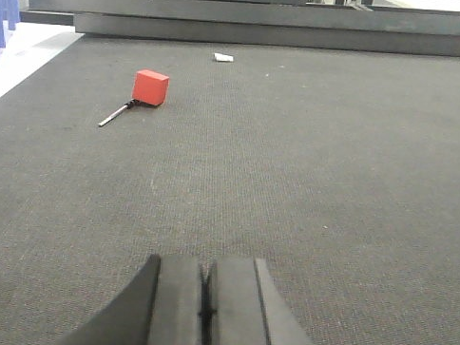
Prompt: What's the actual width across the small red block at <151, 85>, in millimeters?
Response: 40

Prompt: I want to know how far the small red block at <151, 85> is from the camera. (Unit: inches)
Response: 23.5

